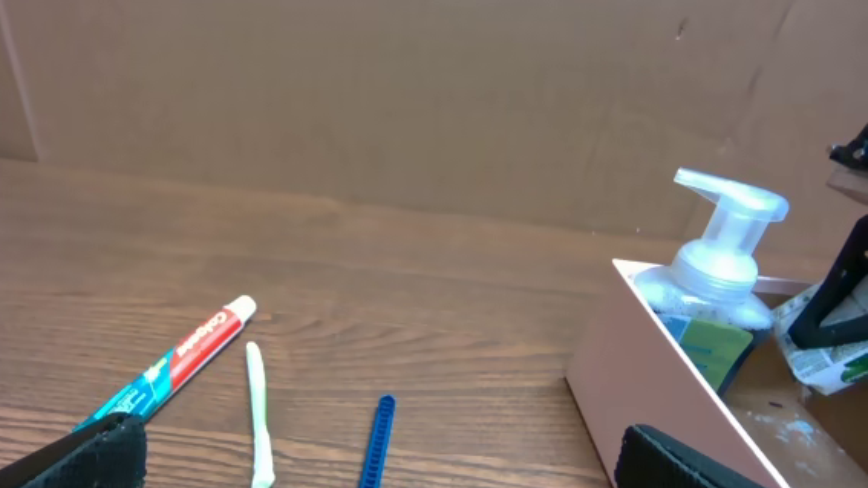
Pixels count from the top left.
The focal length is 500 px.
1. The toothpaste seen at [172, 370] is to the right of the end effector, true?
No
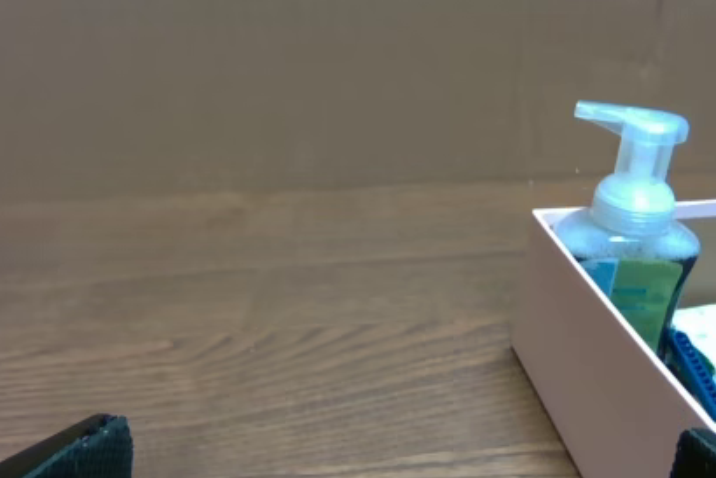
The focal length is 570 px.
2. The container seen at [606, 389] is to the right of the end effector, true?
Yes
